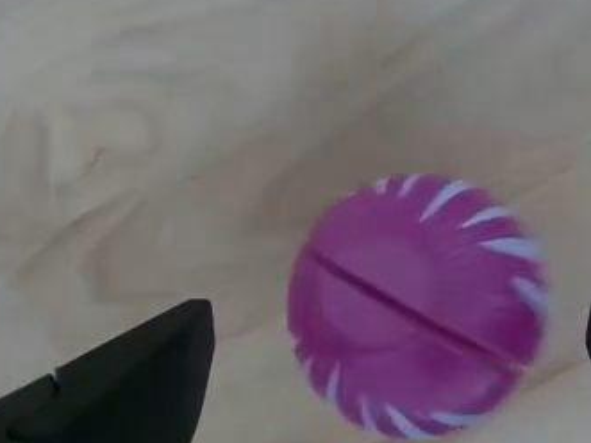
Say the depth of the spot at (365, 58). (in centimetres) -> 13 cm.
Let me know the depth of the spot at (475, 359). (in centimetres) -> 10 cm.
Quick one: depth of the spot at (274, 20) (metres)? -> 0.13 m.
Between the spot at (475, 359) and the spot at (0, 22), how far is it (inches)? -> 5 in.
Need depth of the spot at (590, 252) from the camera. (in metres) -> 0.14 m.
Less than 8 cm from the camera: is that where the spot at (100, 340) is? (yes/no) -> No.
